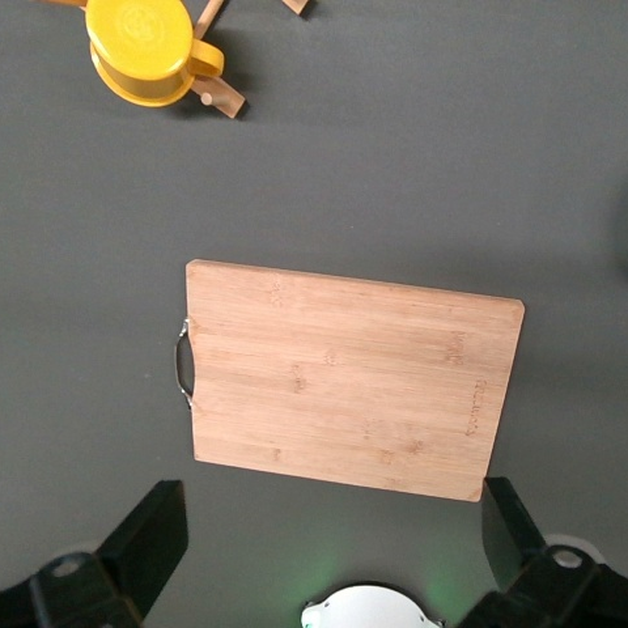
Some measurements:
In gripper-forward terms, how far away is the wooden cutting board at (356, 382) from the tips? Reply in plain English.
In the pointing direction, the distance still to close between the jaws and the wooden cutting board at (356, 382) is 35.9cm.
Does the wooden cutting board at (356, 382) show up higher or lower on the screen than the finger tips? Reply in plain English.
The wooden cutting board at (356, 382) is higher in the camera image.
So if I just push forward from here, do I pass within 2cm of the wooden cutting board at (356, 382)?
No.
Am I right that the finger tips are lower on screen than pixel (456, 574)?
No.
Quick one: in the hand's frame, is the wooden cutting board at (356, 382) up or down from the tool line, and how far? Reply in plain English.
The up/down offset of the wooden cutting board at (356, 382) from the tool axis, in the gripper's own frame, is 3.5cm down.
